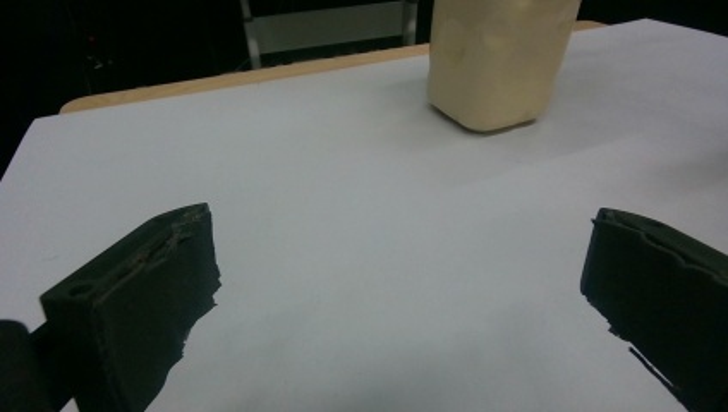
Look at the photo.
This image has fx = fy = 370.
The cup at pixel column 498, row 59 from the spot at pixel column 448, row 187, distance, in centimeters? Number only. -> 9.6
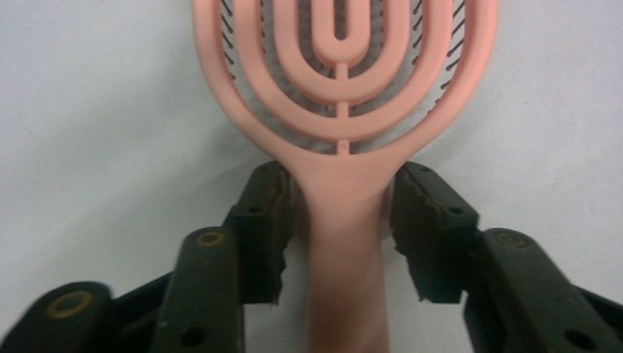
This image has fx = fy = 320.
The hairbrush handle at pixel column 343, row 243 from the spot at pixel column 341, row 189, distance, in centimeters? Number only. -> 1.3
